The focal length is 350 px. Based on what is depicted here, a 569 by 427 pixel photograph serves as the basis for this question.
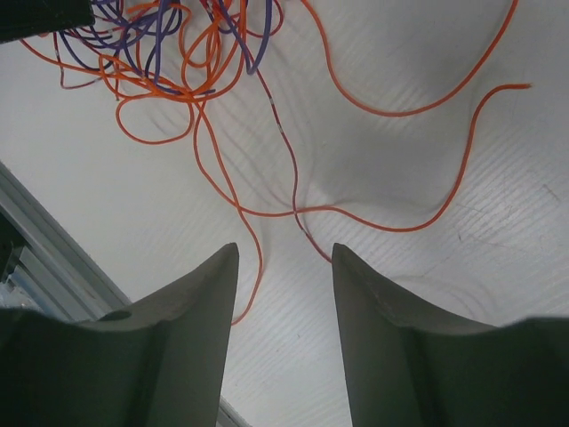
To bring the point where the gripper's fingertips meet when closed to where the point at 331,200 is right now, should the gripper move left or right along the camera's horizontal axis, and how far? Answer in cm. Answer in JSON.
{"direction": "right", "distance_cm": 2.7}

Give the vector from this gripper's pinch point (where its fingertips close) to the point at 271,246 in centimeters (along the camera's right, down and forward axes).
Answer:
(-0.9, 0.3, 7.5)

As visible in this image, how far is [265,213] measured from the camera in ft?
0.717

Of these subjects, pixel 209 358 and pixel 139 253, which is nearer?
pixel 209 358

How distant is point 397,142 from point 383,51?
45mm

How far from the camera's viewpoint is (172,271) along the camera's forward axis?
0.261 metres

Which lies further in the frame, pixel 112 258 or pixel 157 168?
pixel 112 258

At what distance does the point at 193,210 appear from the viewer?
0.779 feet

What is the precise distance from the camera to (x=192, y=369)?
0.080 m

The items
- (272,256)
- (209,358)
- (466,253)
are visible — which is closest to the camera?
(209,358)

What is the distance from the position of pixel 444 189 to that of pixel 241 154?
0.385ft

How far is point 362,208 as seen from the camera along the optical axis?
19.7 cm

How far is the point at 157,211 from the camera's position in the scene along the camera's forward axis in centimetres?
24.9

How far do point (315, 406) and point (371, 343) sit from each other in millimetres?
204

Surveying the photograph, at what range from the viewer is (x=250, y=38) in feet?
0.625

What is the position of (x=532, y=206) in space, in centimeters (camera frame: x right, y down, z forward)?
(11.9, -0.4, 16.7)

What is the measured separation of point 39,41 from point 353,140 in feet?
0.761

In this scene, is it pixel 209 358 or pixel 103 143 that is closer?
pixel 209 358

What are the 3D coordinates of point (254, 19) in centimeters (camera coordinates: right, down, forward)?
(-1.8, -10.6, 18.6)

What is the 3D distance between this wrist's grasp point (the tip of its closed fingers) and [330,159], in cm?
7.1

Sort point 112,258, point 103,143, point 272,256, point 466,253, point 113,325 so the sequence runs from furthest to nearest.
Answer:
1. point 112,258
2. point 103,143
3. point 272,256
4. point 466,253
5. point 113,325

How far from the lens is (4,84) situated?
0.266 m

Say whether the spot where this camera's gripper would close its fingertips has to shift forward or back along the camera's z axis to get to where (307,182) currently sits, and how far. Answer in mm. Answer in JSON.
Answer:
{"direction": "forward", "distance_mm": 54}

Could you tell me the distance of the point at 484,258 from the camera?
0.597 feet

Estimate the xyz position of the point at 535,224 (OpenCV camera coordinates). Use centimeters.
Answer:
(12.2, 0.5, 16.9)

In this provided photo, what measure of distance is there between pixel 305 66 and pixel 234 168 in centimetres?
7.4

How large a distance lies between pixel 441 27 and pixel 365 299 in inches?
5.45
